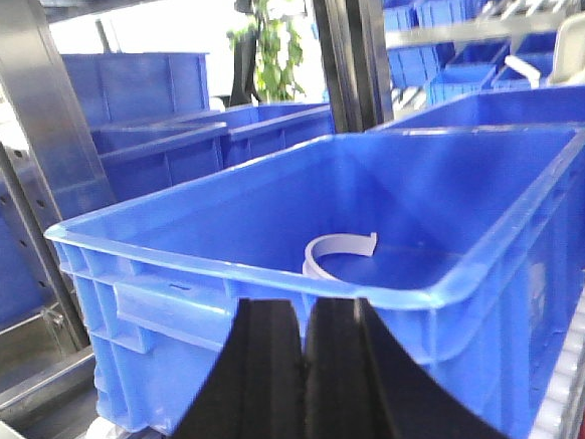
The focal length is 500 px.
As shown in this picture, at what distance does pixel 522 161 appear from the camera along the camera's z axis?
1.811 feet

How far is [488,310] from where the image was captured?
26.2cm

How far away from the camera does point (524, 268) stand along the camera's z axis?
0.312 m

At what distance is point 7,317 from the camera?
23.75 inches

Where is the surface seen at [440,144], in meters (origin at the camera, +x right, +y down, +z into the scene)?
(0.179, -0.091, 0.600)

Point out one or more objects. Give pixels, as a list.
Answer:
- open ring [334, 248]

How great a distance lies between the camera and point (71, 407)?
1.675 feet

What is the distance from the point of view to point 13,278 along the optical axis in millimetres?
593

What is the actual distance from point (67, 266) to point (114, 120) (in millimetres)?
851

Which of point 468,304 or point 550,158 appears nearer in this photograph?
point 468,304

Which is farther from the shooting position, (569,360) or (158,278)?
(569,360)

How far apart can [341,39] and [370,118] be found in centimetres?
13.3

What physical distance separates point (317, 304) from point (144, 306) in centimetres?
23.3

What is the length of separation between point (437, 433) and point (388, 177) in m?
0.600

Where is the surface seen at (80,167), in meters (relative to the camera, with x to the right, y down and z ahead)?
(-0.202, -0.050, 0.482)

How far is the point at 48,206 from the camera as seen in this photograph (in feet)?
1.548

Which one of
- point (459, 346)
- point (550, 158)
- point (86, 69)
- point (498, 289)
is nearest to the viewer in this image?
point (459, 346)

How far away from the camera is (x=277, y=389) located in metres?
0.086
